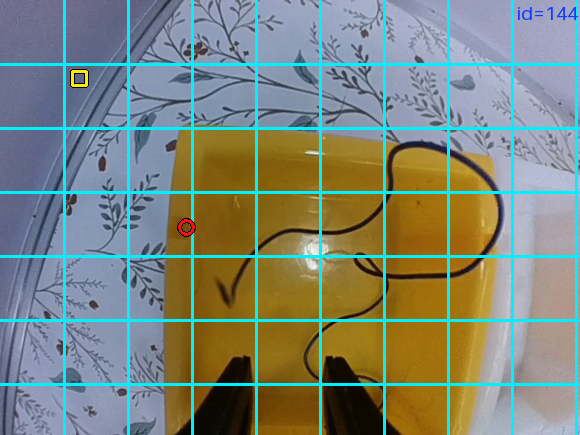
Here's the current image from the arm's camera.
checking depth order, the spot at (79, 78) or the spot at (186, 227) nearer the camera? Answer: The spot at (186, 227).
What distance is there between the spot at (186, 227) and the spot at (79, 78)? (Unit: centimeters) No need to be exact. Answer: About 21 centimeters.
